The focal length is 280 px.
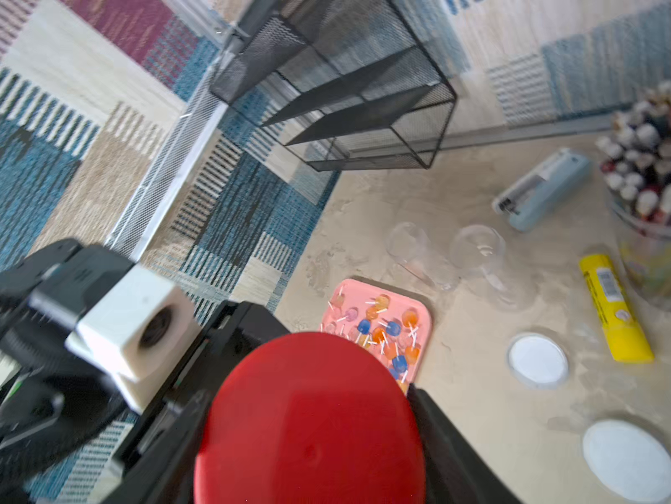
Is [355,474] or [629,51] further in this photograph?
[629,51]

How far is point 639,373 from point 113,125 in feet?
2.731

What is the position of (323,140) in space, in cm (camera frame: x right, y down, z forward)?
(-3.4, -27.4, 74.5)

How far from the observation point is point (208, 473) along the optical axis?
71mm

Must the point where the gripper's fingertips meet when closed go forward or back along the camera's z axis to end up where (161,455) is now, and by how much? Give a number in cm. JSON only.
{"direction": "back", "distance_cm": 3.0}

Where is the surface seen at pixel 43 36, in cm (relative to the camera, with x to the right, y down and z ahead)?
(-51.2, -35.1, 44.4)

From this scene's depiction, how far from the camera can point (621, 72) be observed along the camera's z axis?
1.214 feet

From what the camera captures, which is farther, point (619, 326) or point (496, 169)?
point (496, 169)

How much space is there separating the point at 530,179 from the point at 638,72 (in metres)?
0.147

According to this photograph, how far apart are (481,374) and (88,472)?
84.6 centimetres

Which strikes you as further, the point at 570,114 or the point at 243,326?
the point at 570,114

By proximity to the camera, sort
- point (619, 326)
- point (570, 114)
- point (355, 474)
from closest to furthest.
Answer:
point (355, 474), point (619, 326), point (570, 114)

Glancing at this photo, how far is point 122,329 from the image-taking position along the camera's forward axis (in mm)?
100

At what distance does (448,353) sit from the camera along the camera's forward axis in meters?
0.403

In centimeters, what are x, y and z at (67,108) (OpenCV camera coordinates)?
(-50.0, -25.0, 47.9)

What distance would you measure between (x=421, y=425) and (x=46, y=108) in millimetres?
725

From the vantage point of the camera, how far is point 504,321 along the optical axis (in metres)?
0.374

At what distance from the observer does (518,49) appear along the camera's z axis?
15.62 inches

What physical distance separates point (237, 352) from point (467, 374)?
1.033ft

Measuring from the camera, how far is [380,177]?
0.668 m

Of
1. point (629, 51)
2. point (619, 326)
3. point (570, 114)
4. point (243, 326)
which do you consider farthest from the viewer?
point (570, 114)

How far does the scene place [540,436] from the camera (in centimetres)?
30.9

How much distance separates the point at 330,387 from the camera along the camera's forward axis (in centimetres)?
8.3

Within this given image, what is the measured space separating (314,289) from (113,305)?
563 millimetres

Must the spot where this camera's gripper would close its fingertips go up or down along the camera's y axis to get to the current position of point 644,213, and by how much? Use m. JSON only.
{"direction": "up", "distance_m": 0.073}

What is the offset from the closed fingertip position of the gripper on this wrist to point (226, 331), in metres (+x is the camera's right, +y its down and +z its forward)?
(-0.063, -0.002, 0.082)

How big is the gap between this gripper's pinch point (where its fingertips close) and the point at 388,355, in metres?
0.381
